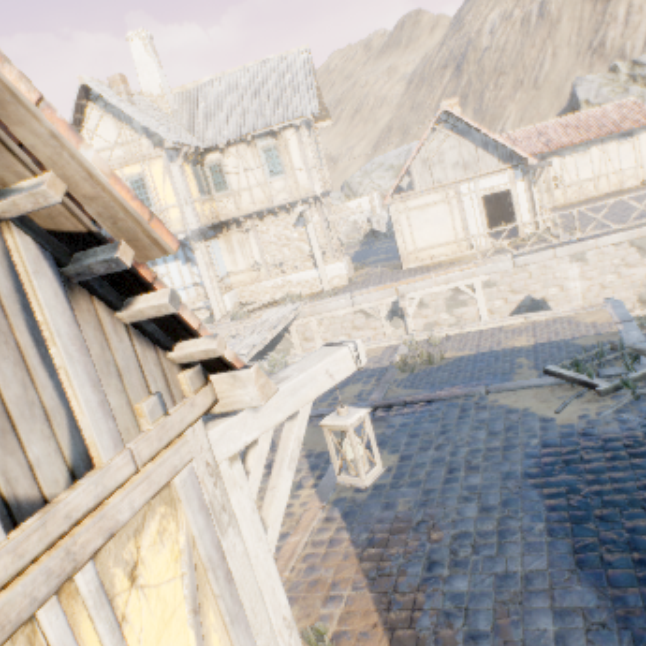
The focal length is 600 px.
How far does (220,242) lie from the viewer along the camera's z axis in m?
26.9

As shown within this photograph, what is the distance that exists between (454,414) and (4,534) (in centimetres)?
846

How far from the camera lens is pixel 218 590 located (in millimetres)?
2969

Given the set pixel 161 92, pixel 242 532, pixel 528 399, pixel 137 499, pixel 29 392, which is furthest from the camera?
pixel 161 92

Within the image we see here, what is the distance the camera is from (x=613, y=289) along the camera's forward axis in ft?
70.8

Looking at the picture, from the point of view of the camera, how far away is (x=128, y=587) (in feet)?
8.09

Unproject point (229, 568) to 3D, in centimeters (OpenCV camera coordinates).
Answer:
(-49, 129, 309)

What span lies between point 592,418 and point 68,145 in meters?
8.06

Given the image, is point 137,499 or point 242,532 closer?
point 137,499

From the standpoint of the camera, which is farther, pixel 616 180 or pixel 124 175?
pixel 616 180

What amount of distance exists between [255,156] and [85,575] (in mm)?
24405

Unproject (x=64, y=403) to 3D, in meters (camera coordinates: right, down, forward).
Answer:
(-1.02, 0.32, 2.38)

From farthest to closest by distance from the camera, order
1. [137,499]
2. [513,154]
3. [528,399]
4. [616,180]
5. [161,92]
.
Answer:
[616,180] > [161,92] > [513,154] > [528,399] > [137,499]

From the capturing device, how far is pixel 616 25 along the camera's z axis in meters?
62.1

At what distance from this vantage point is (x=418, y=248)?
2570 cm

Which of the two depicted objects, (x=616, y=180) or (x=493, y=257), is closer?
(x=493, y=257)

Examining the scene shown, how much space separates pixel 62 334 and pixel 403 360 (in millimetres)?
10950

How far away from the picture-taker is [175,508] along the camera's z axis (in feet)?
9.32

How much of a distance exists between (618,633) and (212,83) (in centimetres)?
2637

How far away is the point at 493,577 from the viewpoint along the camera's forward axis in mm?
5748

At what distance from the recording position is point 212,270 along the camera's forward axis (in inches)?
992

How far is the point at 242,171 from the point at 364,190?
69.9ft

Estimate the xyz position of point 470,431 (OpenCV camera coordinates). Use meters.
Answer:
(2.24, 1.66, 8.99)
